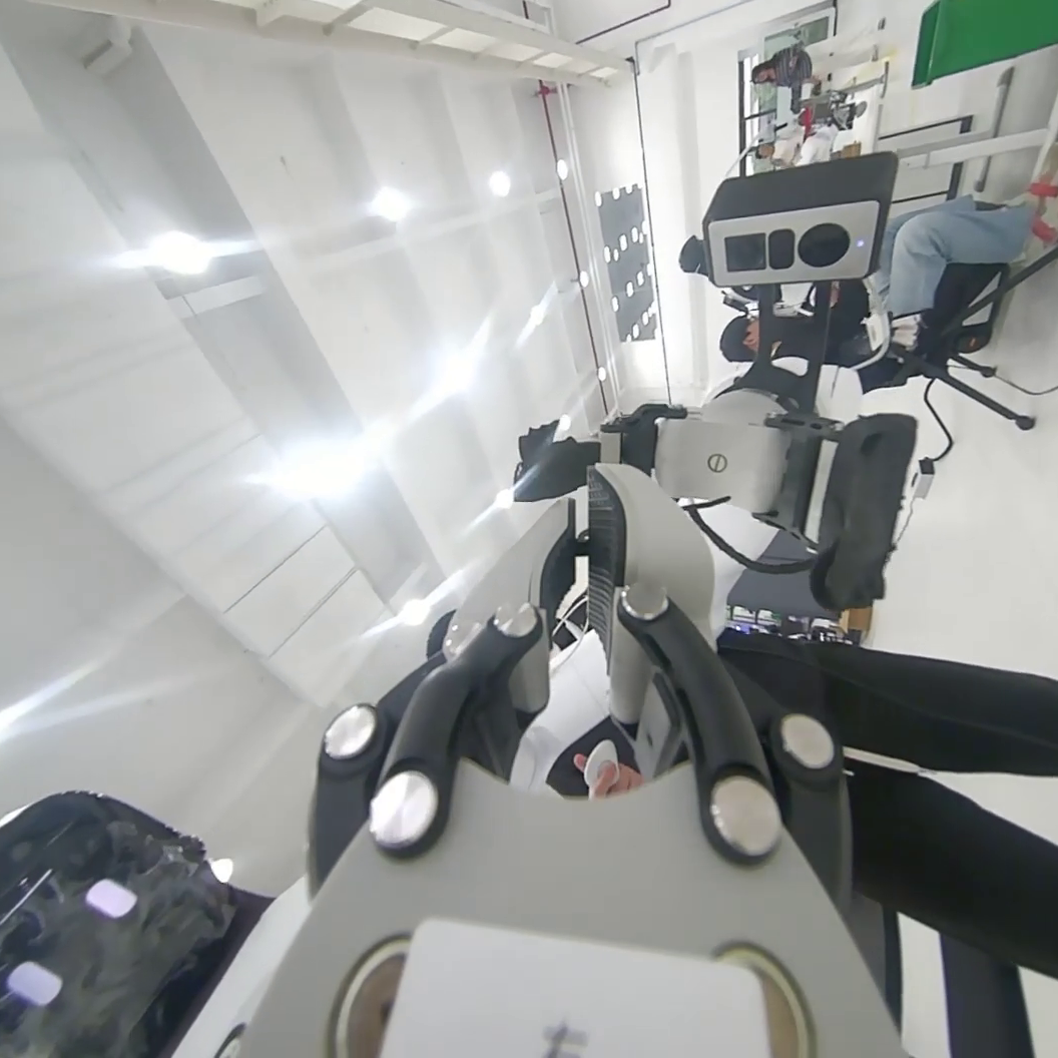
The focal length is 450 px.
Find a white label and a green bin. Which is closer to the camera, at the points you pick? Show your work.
White label: pixel (480, 990), depth ≈ 4.4 cm
Green bin: pixel (961, 34), depth ≈ 154.9 cm
Compare the depths: 4.4 < 154.9
Answer: white label
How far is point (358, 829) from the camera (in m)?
0.062
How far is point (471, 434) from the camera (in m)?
5.311
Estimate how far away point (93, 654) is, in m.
3.393
